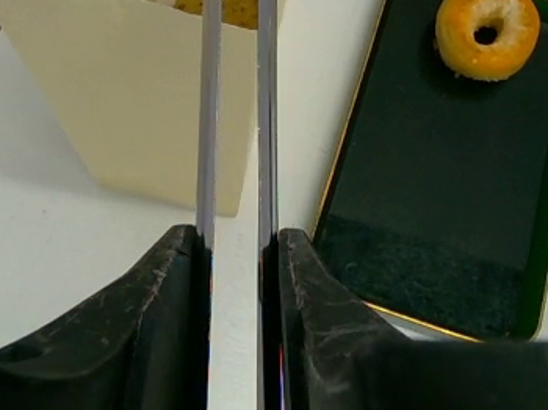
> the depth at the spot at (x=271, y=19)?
15.3 cm.
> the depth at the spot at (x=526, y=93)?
53.2 cm.
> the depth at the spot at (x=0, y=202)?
46.1 cm.
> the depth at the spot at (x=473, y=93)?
52.6 cm.
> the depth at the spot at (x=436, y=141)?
51.0 cm.
